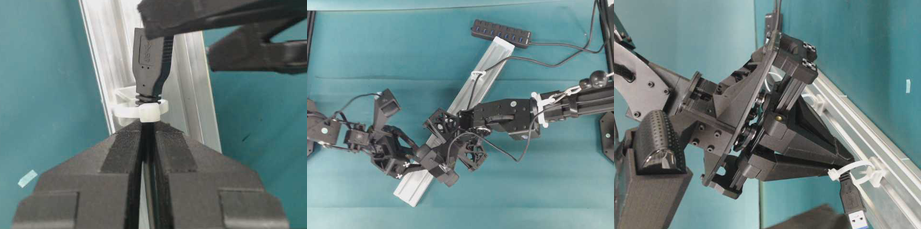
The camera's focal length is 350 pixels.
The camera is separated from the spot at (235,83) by 9.0 inches.
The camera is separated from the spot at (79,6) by 7.7 inches.
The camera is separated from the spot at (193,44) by 7.5 inches.
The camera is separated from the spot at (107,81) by 7.3 inches.
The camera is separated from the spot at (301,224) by 10.1 inches.
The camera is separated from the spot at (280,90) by 9.3 inches.
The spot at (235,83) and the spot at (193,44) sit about 2.1 inches from each other.
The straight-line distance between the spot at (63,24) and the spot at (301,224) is 8.5 inches.
